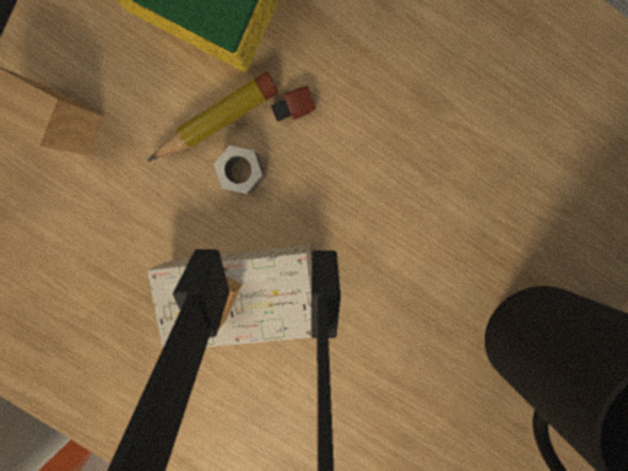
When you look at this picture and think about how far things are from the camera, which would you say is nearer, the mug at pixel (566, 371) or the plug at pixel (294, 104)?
Going with the mug.
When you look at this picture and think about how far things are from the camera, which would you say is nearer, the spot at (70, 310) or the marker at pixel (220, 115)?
Going with the marker at pixel (220, 115).
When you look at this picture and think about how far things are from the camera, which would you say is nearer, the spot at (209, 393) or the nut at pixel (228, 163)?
Going with the nut at pixel (228, 163).
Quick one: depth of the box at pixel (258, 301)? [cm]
20.5 centimetres.
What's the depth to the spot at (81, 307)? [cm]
Roughly 24.8 centimetres.
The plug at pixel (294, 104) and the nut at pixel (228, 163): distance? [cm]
Roughly 6.7 centimetres.
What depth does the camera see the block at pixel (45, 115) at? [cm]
18.8 centimetres.
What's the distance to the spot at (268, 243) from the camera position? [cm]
Close to 23.4 centimetres.
